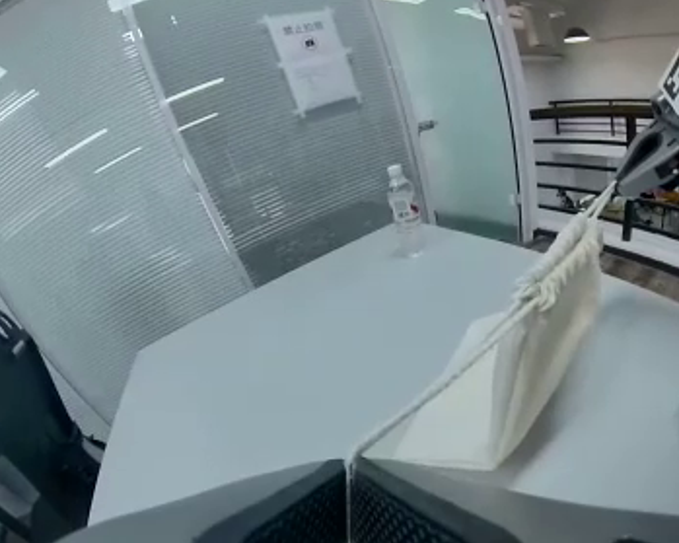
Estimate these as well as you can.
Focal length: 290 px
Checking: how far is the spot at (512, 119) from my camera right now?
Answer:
1759 millimeters
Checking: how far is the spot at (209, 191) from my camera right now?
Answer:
1217 millimeters
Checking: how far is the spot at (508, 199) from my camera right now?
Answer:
2060 millimeters
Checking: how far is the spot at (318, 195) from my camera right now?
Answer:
1420 millimeters
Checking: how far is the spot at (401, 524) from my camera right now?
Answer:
61 millimeters
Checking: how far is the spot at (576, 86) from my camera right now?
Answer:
3347 millimeters
